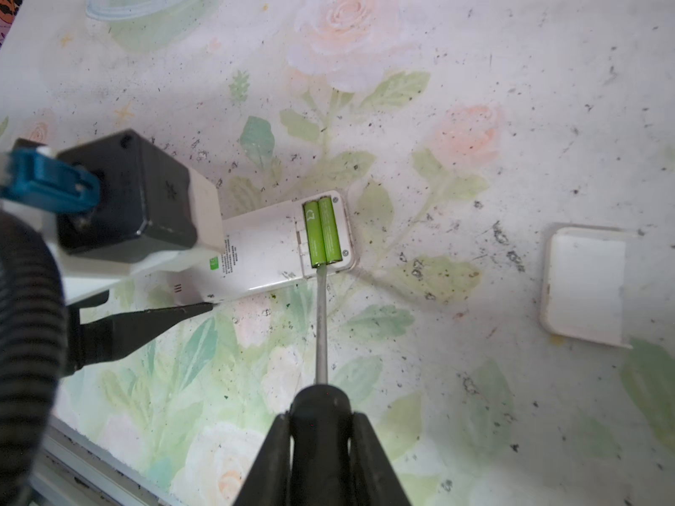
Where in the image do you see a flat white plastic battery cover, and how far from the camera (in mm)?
[583, 285], 163 mm

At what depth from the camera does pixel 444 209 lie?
0.632ft

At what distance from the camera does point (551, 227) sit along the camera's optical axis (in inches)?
6.95

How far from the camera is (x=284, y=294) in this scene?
7.97 inches

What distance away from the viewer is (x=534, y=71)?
0.667 ft

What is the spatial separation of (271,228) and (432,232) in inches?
4.30

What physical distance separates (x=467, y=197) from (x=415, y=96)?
3.32 inches

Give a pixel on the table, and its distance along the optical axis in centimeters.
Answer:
[492, 394], 16.0 centimeters

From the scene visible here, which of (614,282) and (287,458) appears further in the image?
(614,282)

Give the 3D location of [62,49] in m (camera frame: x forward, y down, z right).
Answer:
(0.356, -0.245, -0.355)

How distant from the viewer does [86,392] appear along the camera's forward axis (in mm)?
220

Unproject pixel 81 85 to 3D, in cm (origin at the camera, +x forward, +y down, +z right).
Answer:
(32.7, -18.6, -30.4)

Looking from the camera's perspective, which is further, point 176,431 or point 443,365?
point 176,431

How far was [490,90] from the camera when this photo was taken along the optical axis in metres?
0.207

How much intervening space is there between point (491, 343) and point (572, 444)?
5.6 centimetres

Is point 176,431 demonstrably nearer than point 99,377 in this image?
Yes

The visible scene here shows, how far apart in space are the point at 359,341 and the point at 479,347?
0.070 m

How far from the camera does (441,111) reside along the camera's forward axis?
0.693ft

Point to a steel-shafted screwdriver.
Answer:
(321,324)

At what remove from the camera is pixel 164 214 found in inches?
3.26
